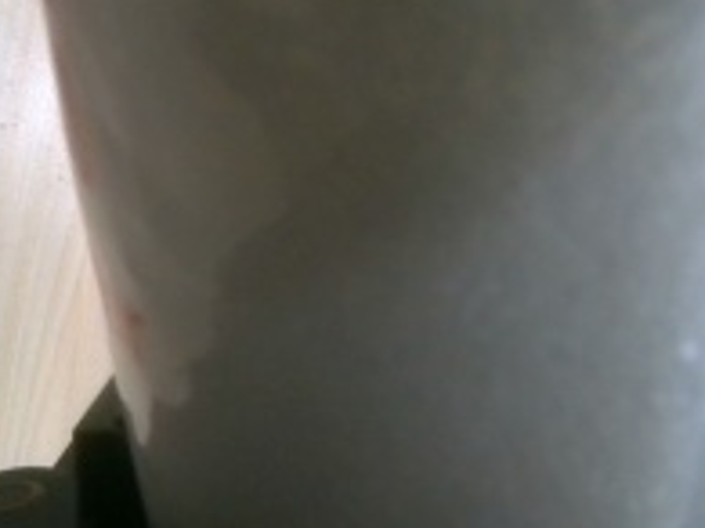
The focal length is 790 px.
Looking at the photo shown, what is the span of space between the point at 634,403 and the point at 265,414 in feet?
0.091

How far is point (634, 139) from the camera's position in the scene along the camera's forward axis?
51 mm

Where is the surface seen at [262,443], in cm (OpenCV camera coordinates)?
(-0.7, 1.4, 6.2)

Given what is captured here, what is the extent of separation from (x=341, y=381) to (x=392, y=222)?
0.013 metres

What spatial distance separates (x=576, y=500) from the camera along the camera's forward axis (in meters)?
0.059

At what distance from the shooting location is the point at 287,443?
0.199 feet

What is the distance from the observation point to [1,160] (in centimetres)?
23.4

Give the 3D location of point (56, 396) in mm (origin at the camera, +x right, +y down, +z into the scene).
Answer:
(-107, 48, 284)

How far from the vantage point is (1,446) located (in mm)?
260

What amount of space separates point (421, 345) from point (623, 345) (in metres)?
0.014

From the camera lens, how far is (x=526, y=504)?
0.195 feet

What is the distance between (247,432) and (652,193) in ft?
0.114

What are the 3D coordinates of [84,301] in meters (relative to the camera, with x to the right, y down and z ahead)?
(-0.099, 0.014, 0.291)

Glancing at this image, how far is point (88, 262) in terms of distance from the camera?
0.942 ft

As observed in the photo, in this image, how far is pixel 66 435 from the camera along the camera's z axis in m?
0.296

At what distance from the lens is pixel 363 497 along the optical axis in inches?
2.39

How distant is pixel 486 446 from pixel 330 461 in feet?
0.039
